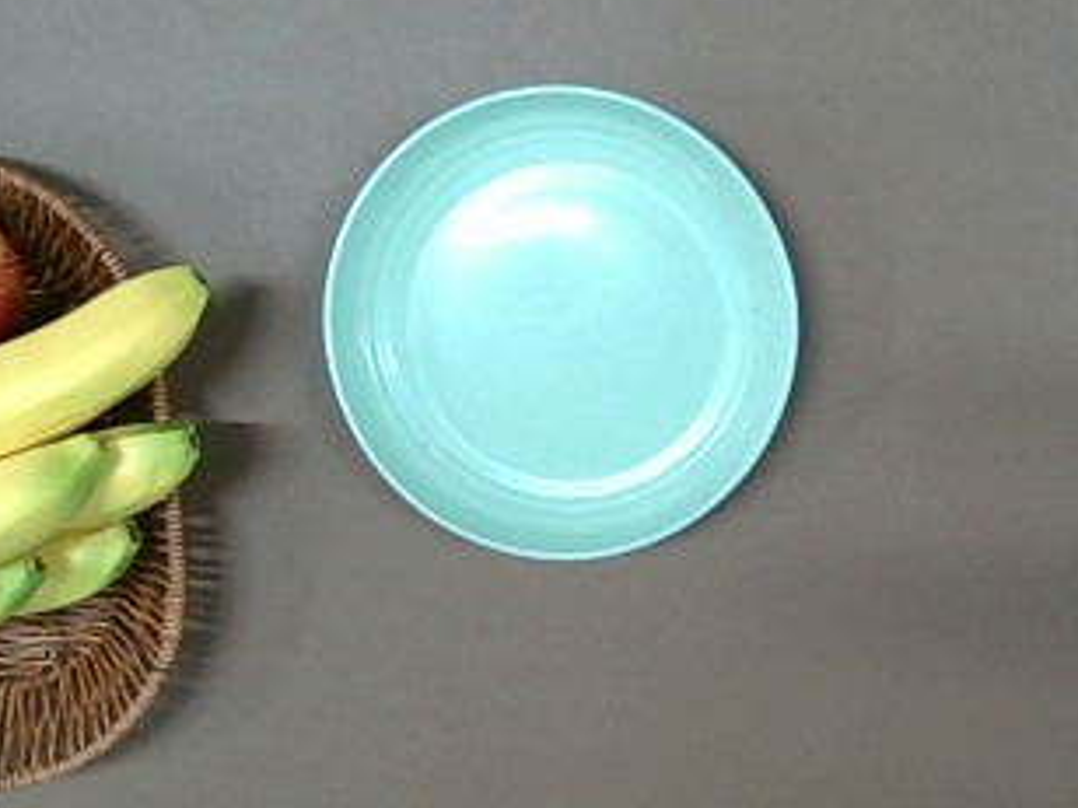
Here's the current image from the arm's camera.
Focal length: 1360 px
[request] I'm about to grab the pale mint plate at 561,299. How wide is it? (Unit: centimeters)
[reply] 19.7 cm
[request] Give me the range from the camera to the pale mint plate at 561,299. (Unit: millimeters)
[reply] 584 mm
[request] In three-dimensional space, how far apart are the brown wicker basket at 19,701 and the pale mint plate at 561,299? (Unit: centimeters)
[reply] 30.7 cm
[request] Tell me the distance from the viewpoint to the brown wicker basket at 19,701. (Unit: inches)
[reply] 23.9 in
